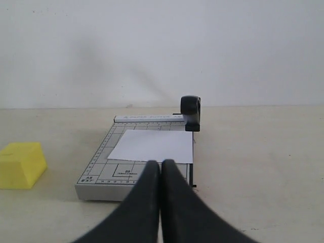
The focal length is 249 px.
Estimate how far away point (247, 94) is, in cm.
66.1
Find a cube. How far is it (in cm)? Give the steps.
Location: (20, 164)
Edges: (23, 142), (23, 188)
Apparent size = 188 − 142 = 46 px
Actual size ≈ 8.4 cm
Depth = focal length × actual size ÷ apparent size = 249 × 8.4 ÷ 46 = 45.5 cm
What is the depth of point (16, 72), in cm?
73.0
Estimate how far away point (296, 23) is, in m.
0.570
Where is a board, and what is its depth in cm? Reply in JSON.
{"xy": [102, 174], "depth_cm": 40.1}
